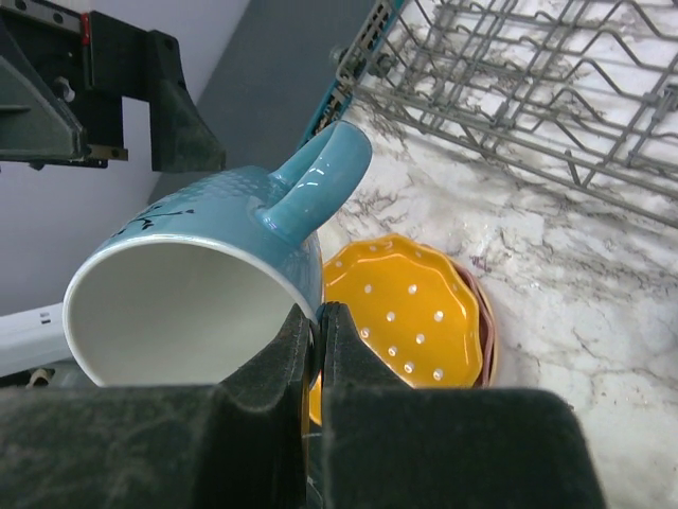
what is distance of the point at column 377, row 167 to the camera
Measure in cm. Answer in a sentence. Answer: From the viewpoint of this photo, the point at column 377, row 167 is 51.3 cm away.
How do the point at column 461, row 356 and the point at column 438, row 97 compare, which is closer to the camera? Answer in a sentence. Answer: Of the point at column 461, row 356 and the point at column 438, row 97, the lower depth value goes to the point at column 461, row 356.
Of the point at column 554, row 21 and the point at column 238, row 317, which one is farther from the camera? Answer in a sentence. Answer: For the point at column 238, row 317 versus the point at column 554, row 21, the deeper object is the point at column 554, row 21.
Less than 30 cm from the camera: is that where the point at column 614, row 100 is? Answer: No.
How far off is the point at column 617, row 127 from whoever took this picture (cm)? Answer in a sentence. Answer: Relative to the camera, the point at column 617, row 127 sits at a depth of 36.7 cm.
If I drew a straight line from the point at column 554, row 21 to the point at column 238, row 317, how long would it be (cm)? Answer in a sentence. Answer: The Euclidean distance from the point at column 554, row 21 to the point at column 238, row 317 measures 45.0 cm.
